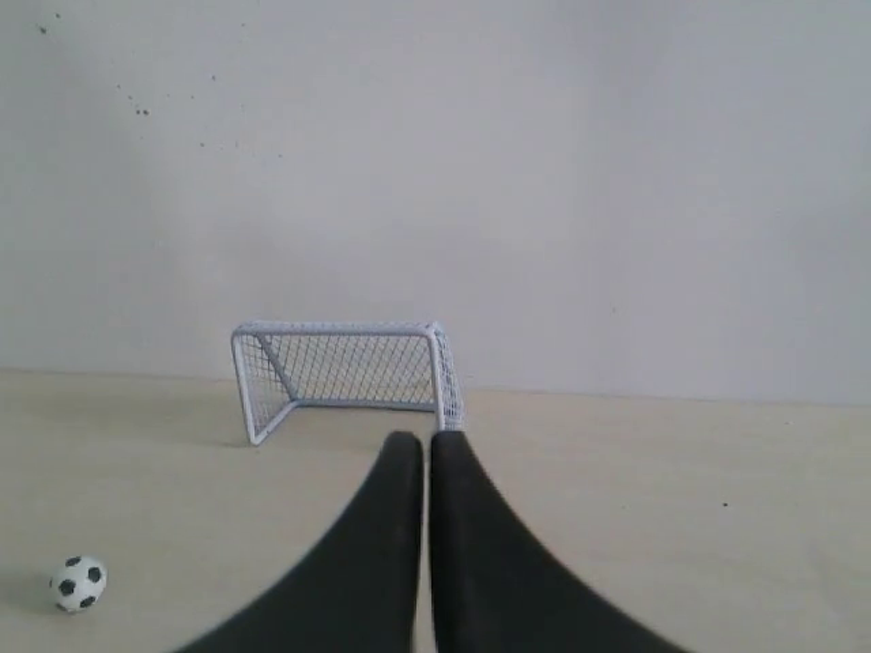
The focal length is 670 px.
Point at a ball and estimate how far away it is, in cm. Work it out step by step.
Pixel: (76, 585)
Edge pixels: (60, 567), (96, 600)
Size in pixels = √((96 - 60)² + (600 - 567)²) = 49 px
Physical size ≈ 3.6 cm
Depth = focal length · physical size / size in pixels = 670 · 3.6 / 49 = 49.2 cm
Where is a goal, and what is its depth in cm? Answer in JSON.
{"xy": [391, 366], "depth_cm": 73.0}
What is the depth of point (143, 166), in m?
0.748
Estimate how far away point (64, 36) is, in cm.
71.7
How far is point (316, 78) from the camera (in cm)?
66.1
